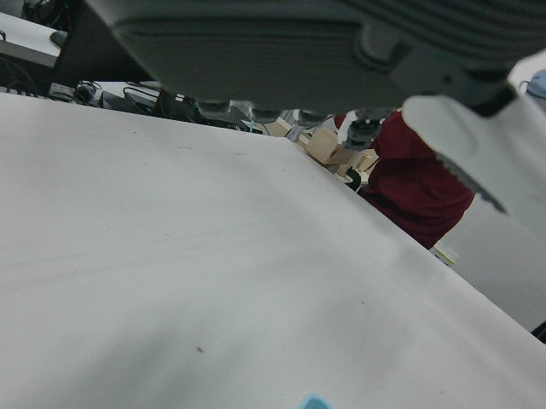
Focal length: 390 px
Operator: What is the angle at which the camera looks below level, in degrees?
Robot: 22
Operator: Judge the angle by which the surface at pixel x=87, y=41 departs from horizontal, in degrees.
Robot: 86
